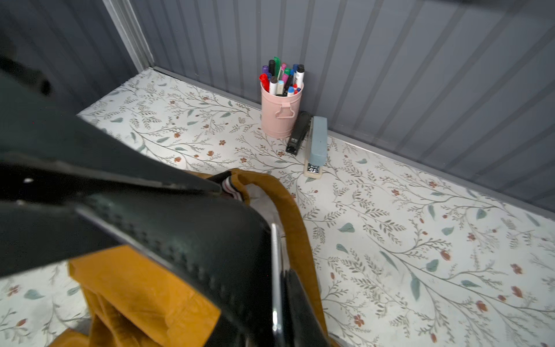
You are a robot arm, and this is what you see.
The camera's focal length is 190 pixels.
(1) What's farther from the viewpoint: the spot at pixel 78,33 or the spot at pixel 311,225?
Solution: the spot at pixel 78,33
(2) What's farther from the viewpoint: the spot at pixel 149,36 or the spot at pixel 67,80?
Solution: the spot at pixel 149,36
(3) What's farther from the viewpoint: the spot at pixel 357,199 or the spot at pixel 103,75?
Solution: the spot at pixel 103,75
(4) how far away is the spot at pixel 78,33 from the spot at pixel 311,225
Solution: around 28.5 in
